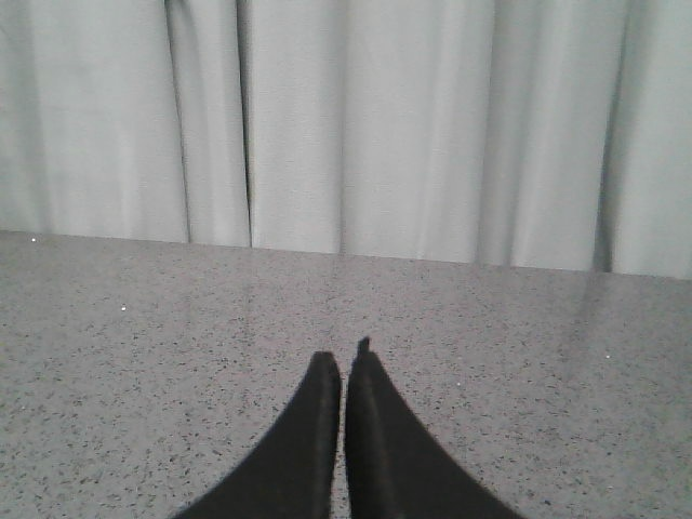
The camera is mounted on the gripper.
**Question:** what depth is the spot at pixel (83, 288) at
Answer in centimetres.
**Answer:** 51 centimetres.

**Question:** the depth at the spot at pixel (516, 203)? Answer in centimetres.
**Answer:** About 62 centimetres.

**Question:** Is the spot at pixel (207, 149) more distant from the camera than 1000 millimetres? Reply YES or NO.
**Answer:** NO.

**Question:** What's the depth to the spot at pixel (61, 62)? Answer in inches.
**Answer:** I'd say 24 inches.

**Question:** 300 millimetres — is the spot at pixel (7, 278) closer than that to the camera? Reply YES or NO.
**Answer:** NO.

